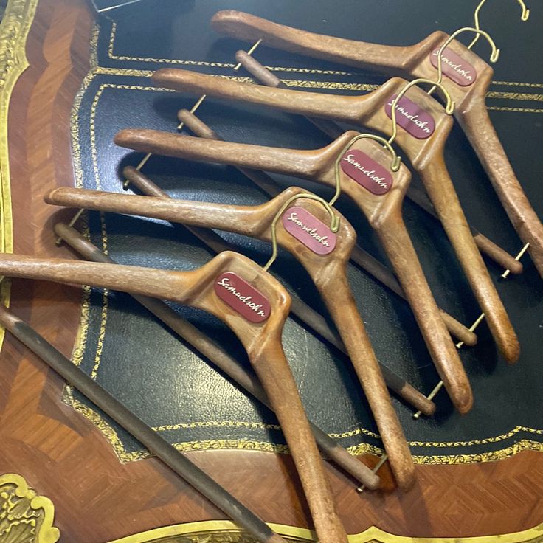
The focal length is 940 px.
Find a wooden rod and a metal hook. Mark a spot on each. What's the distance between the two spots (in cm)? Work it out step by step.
Wooden rod: at (218, 358), depth ~ 94.2 cm
Metal hook: at (282, 211), depth ~ 92.4 cm
Gap across the image ~ 15.9 cm
Depth gap = 94.2 - 92.4 = 1.8 cm
Total distance = sqrt(gap across the image**2 + depth gap**2) = sqrt(15.9**2 + 1.8**2) = 16.0 cm
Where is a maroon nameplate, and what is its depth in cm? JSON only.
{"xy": [242, 297], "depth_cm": 89.6}
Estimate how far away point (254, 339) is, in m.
0.89
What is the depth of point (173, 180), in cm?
106.3
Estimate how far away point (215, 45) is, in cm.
116.3
